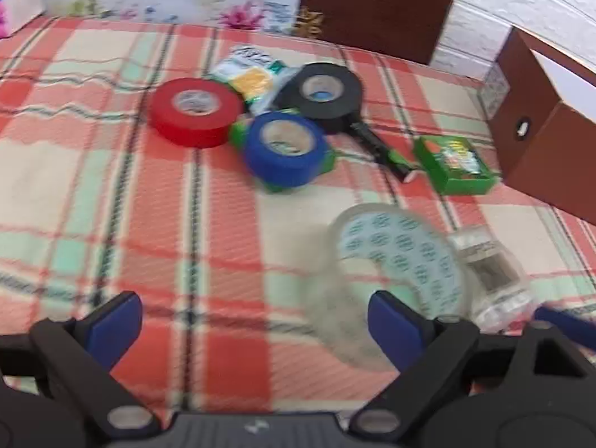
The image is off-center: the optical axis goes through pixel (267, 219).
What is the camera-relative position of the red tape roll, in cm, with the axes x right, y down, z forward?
(-4.6, -6.6, 32.0)

